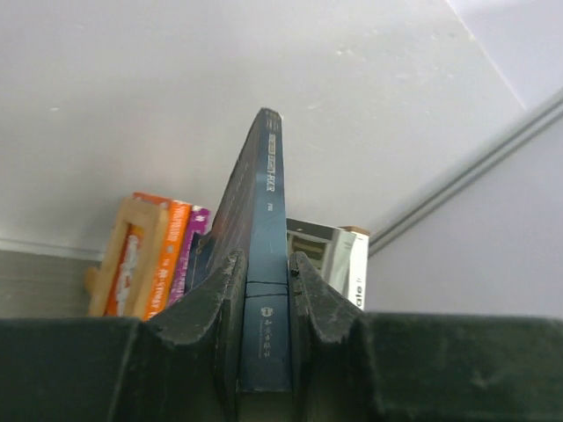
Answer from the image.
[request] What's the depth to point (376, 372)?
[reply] About 3.2 cm
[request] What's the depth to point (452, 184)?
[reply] About 80.1 cm
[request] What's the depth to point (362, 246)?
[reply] About 59.0 cm
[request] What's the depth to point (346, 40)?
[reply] About 46.5 cm
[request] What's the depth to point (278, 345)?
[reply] About 11.2 cm
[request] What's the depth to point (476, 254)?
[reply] About 75.4 cm
